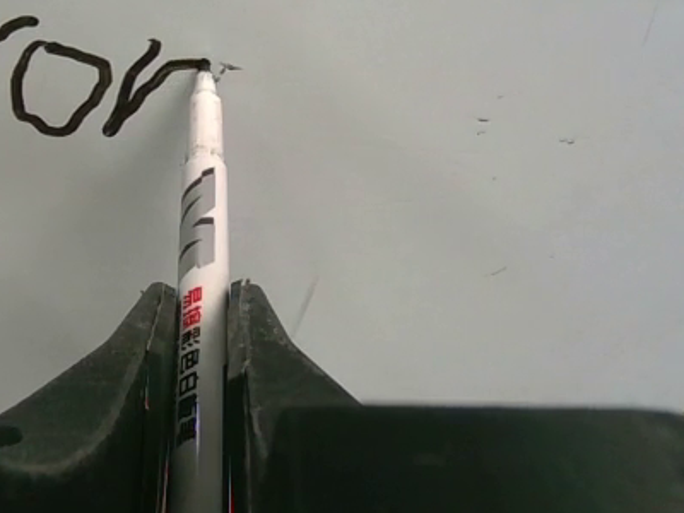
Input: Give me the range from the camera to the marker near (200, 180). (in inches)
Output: Approx. 6.1 inches.
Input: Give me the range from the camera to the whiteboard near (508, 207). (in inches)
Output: Approx. 8.8 inches.
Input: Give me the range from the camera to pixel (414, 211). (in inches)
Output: Approx. 8.6 inches.
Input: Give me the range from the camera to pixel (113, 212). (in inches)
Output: Approx. 8.0 inches.
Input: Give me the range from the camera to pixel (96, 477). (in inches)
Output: Approx. 2.4 inches.
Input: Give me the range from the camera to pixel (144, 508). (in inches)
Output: Approx. 3.5 inches.
